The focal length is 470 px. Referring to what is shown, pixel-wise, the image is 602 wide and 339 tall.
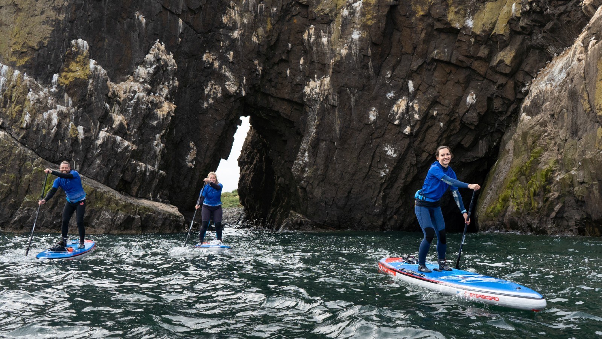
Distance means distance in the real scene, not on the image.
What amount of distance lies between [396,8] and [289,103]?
27.8ft

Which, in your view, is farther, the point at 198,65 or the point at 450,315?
the point at 198,65

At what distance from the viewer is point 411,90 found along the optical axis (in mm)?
27234

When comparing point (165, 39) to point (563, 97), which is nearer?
point (563, 97)

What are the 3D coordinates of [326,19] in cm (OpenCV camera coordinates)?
(154, -896, 2805)

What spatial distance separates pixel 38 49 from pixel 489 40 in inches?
917

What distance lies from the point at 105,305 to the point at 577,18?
24.3m

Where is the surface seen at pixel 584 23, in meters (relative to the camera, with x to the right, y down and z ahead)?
(13.68, -7.02, 22.61)

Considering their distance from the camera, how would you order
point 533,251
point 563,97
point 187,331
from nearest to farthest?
1. point 187,331
2. point 533,251
3. point 563,97

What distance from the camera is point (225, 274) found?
1120 centimetres

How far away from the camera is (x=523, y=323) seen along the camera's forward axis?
736 centimetres

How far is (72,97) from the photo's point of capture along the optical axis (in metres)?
23.3

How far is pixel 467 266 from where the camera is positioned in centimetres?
1247

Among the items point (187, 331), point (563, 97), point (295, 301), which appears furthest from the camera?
point (563, 97)

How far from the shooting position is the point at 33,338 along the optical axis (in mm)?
6348

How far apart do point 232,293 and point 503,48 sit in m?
22.3

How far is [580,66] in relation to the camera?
20719 millimetres

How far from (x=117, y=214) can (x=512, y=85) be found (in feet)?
71.7

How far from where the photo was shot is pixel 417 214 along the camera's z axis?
35.7 feet

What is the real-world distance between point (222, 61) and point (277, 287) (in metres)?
21.3

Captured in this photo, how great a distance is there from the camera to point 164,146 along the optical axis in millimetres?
26359

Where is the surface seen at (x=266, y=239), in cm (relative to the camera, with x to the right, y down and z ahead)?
(-154, 316, 2120)
